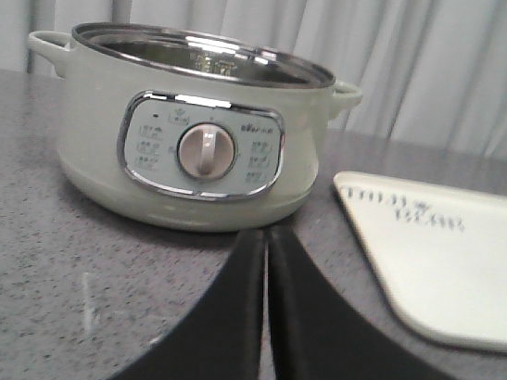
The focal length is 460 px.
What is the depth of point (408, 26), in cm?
75.9
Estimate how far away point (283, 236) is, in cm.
10.8
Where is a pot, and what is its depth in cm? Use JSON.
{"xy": [192, 130], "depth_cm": 31.3}
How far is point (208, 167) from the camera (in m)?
0.314
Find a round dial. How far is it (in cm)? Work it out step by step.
Location: (206, 146)
Endpoints: (178, 151), (234, 151)
Size in pixels = 234 - 178 = 56 px
True size ≈ 3.8 cm
Depth = focal length · true size / size in pixels = 460 · 3.8 / 56 = 31.2 cm
